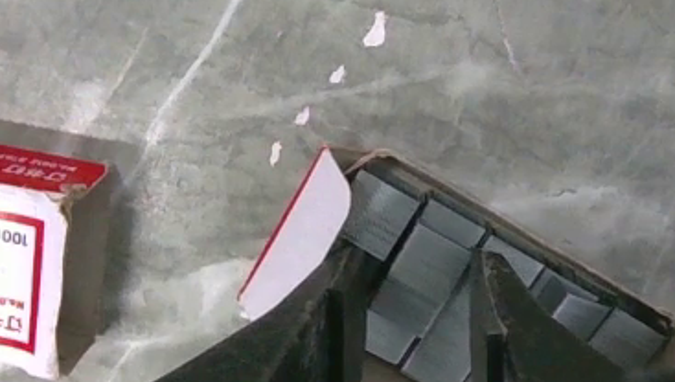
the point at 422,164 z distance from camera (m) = 0.153
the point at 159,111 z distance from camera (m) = 0.157
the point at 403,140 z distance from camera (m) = 0.152
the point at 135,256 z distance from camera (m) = 0.167
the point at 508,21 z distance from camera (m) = 0.143
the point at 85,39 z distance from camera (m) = 0.154
